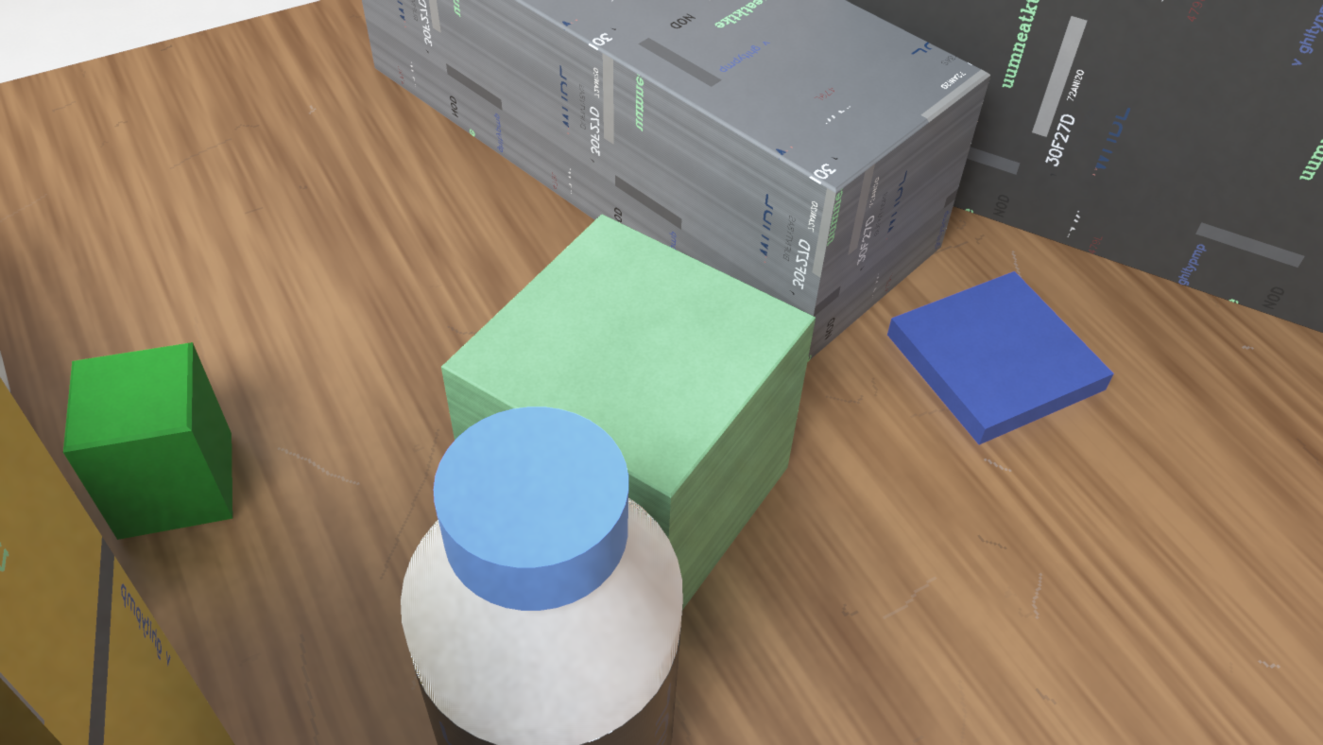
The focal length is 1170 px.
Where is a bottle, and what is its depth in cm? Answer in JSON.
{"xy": [542, 592], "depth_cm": 17.7}
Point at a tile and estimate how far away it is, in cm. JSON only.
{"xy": [998, 356], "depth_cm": 33.4}
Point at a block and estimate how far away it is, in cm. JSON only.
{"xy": [651, 378], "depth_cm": 25.6}
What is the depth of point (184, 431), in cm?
27.1
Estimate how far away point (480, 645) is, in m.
0.186
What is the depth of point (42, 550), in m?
0.144
